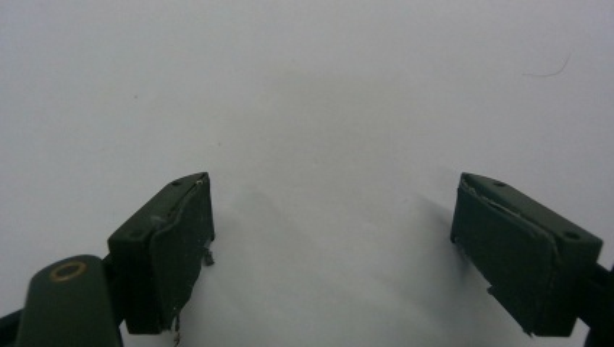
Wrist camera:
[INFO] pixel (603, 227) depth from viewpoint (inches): 4.5
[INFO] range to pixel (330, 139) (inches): 5.1
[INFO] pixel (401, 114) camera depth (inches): 5.4
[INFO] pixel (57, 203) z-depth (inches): 4.5
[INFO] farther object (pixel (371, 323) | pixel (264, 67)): pixel (264, 67)
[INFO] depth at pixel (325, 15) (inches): 6.6
